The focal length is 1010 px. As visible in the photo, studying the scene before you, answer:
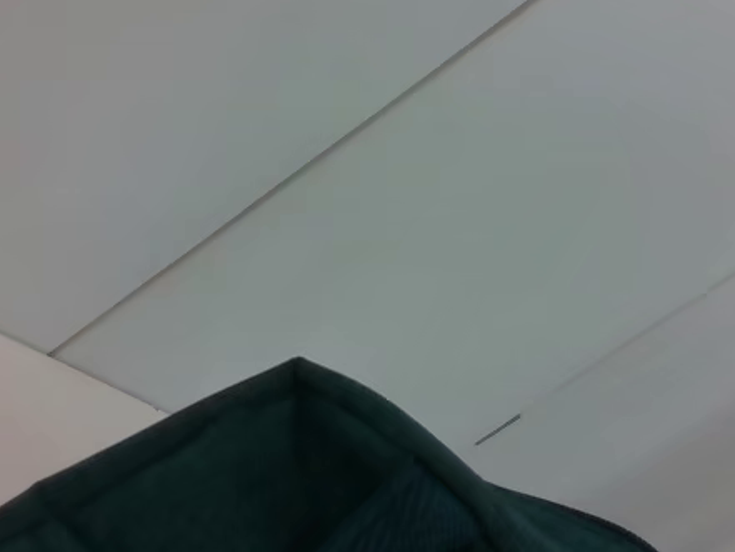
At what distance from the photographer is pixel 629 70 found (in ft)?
1.77

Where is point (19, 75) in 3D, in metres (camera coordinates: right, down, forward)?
(-0.137, -0.079, 0.402)

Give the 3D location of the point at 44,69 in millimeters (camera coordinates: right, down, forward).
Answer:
(-128, -82, 405)

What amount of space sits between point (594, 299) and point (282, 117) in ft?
1.07

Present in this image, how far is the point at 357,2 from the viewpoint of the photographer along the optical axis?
437 millimetres

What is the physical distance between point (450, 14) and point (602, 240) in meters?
0.25

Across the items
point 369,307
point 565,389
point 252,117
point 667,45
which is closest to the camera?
point 252,117

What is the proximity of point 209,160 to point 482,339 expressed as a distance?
0.946 feet

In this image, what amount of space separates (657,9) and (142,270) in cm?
29.1

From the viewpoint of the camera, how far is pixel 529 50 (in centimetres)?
49.9

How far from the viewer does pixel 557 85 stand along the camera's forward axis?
1.727 feet

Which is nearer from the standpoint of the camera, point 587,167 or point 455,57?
point 455,57

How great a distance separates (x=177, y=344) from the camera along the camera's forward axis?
0.57 meters

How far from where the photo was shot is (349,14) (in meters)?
0.44

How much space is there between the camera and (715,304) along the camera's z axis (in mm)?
796

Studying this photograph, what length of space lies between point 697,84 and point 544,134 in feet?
0.31

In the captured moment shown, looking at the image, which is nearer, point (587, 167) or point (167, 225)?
point (167, 225)

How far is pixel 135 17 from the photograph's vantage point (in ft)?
1.32

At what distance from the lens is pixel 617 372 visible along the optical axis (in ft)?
2.70

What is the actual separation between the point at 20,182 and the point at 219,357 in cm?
18.9

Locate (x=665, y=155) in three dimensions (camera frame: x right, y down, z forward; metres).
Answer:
(0.180, -0.072, 0.613)

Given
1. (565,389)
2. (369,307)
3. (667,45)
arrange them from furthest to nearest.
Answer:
(565,389)
(369,307)
(667,45)
